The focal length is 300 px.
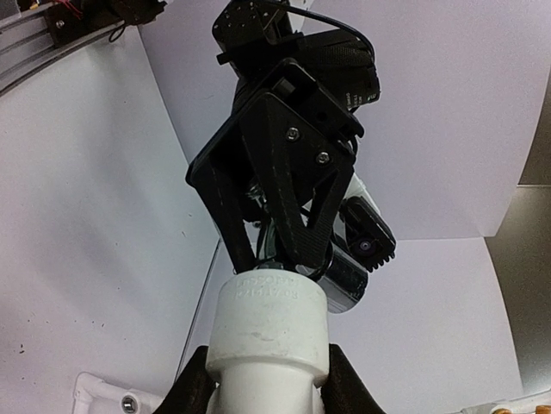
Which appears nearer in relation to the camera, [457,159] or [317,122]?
[317,122]

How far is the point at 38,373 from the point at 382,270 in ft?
2.90

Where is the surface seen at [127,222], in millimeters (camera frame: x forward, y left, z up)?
(540, 278, -28)

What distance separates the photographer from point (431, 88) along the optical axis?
0.56m

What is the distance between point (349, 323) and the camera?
2.464ft

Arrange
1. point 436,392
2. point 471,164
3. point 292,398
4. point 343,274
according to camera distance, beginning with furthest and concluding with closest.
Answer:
point 471,164
point 436,392
point 343,274
point 292,398

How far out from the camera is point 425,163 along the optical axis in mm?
701

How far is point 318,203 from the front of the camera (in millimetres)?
132

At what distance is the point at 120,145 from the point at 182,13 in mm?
312

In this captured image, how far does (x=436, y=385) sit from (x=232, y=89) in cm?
87.7

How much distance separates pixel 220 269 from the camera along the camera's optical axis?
95.6cm

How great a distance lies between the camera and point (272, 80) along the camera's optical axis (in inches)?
5.87

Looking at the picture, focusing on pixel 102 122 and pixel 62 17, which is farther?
pixel 102 122

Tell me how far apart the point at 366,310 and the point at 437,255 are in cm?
30.7

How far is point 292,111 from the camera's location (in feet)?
0.45

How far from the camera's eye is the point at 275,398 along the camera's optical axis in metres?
0.06

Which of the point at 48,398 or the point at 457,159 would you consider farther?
the point at 457,159

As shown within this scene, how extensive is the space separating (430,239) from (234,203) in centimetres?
93.3

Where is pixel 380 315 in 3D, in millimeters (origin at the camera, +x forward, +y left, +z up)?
(750, -309, -298)

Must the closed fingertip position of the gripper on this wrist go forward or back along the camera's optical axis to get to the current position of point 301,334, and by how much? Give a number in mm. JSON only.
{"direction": "back", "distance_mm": 19}

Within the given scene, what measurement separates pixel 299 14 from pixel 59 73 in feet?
1.24

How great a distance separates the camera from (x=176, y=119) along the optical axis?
714mm

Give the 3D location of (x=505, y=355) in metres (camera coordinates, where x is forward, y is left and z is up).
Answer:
(0.553, -0.639, -0.399)

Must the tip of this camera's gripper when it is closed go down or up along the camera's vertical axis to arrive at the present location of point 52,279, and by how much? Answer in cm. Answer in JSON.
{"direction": "down", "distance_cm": 5.5}

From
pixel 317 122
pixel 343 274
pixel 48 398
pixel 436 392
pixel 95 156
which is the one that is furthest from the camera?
pixel 436 392

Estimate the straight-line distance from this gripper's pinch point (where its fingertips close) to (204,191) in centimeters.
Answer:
8.8

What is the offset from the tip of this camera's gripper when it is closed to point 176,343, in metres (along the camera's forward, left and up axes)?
(0.585, 0.239, -0.295)
